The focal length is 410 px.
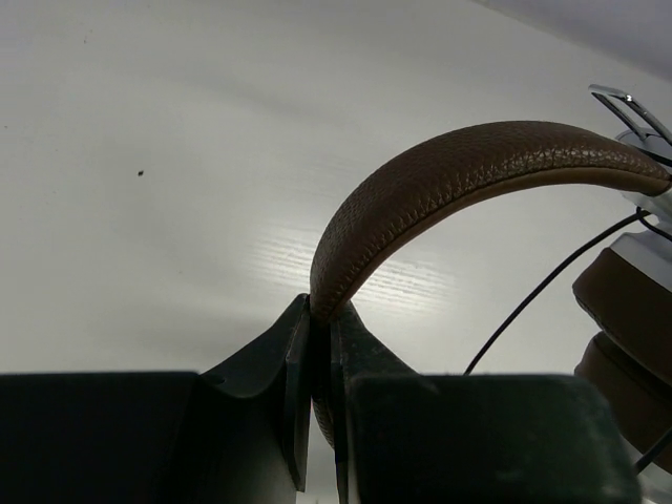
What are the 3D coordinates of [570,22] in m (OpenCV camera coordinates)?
(0.274, -0.278, 0.480)

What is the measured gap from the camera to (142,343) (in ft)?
0.938

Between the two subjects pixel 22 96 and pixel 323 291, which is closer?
pixel 323 291

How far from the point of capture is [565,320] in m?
0.404

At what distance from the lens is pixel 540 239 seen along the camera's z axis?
0.415 m

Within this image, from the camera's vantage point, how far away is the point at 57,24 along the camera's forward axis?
311 mm

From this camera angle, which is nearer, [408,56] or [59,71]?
[59,71]

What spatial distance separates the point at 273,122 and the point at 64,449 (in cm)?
34.7

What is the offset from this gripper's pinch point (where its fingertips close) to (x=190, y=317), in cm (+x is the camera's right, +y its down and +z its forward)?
(-10.2, 2.7, 15.0)

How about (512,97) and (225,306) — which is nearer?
(225,306)

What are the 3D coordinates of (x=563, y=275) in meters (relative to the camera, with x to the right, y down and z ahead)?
(0.228, 0.018, 0.414)

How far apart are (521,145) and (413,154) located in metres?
0.027

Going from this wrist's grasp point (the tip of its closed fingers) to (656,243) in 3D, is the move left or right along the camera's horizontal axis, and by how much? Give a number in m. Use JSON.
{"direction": "right", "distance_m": 0.118}

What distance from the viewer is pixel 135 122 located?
314 millimetres

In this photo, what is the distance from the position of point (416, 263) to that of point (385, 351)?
28.0 cm

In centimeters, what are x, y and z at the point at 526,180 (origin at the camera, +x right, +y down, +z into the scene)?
(4.5, -1.9, 9.9)

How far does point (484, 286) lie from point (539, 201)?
11.9 centimetres

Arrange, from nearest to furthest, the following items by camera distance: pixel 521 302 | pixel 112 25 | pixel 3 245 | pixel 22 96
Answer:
pixel 3 245
pixel 22 96
pixel 112 25
pixel 521 302

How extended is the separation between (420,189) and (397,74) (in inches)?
13.57

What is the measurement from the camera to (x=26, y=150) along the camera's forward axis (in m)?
0.287

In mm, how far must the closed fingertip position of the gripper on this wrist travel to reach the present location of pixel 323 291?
38

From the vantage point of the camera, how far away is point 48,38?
12.08 inches

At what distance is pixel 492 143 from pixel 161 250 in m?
0.263

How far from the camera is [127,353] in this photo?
11.09 inches

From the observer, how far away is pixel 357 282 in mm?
109

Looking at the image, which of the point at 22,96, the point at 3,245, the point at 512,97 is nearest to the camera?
the point at 3,245

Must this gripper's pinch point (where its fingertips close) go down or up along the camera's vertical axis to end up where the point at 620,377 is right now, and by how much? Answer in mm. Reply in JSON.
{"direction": "down", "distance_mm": 32}
